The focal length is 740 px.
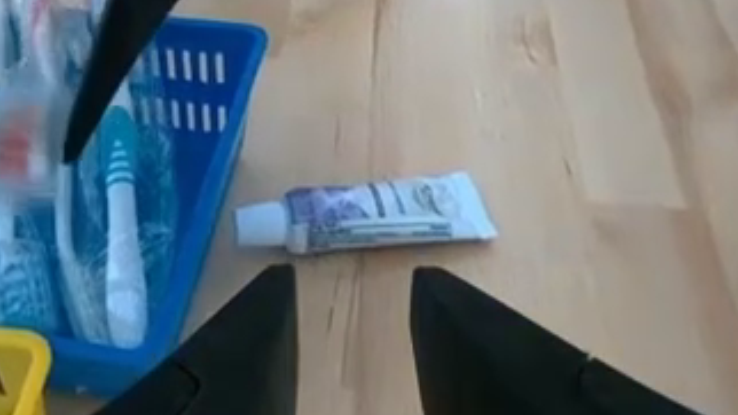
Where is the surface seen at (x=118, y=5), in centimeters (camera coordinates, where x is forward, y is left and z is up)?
(19.2, 6.8, 5.4)

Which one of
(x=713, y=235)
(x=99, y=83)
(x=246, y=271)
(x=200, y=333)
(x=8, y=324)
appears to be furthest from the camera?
(x=713, y=235)

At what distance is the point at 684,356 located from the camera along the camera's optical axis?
0.898ft

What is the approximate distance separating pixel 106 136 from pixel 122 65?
6.6cm

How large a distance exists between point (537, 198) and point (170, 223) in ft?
0.500

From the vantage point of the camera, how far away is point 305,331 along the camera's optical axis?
26.9 centimetres

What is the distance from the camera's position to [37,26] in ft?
0.883

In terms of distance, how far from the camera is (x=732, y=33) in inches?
15.95

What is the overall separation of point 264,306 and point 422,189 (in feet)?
0.708

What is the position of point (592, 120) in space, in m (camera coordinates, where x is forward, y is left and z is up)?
(0.354, -0.102, 0.041)

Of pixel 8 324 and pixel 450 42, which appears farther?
pixel 450 42

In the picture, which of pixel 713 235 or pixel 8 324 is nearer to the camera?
pixel 8 324

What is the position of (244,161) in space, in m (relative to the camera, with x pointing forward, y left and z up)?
(0.323, 0.056, 0.020)

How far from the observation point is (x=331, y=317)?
274mm

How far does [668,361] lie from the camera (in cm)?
27.3

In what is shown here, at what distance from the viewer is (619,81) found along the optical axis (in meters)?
0.373

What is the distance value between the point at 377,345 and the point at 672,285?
11.6 cm

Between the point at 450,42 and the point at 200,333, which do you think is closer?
the point at 200,333

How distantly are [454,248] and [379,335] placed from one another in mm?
50

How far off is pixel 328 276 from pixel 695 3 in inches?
10.80

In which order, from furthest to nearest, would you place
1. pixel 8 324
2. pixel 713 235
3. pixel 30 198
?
pixel 713 235 > pixel 30 198 > pixel 8 324

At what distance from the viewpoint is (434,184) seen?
0.308 meters

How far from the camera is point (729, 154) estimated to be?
1.127ft
